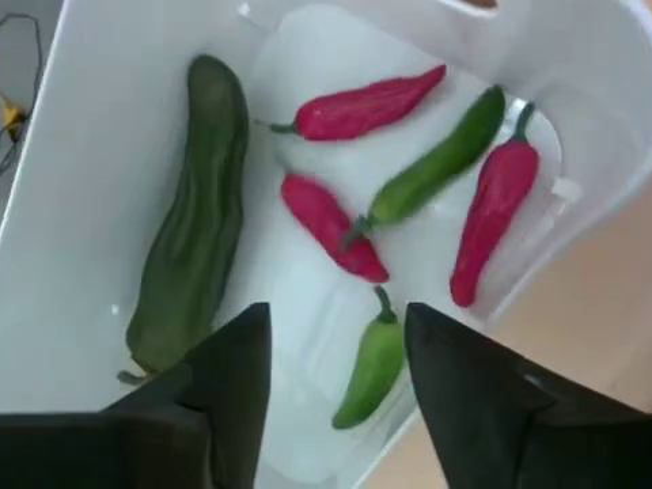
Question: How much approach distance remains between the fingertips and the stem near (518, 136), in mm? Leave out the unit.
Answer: 44

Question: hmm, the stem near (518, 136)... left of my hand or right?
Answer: right

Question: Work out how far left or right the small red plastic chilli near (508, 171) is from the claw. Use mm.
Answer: 54 right

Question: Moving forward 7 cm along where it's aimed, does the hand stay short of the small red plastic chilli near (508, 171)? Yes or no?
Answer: No.

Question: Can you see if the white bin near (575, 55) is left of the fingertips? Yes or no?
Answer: No.

